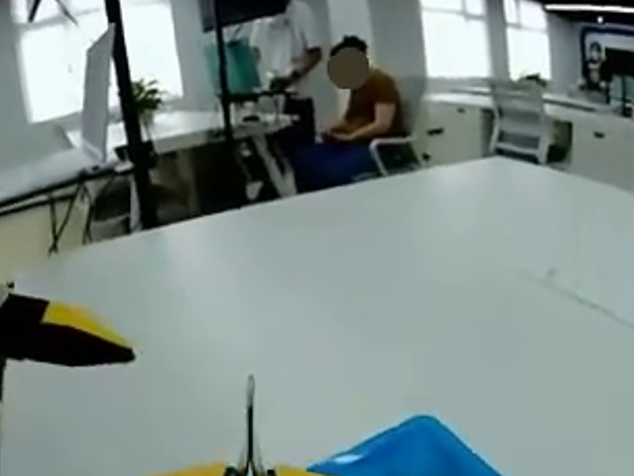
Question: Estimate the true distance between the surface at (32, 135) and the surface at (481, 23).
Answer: About 5.63 meters, straight-line.

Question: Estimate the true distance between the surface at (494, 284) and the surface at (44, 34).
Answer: About 4.27 meters, straight-line.

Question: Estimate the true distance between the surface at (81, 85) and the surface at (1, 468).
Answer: About 4.12 meters, straight-line.

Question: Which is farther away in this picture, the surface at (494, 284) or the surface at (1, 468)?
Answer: The surface at (494, 284) sits farther back.

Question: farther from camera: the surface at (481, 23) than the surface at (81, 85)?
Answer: yes

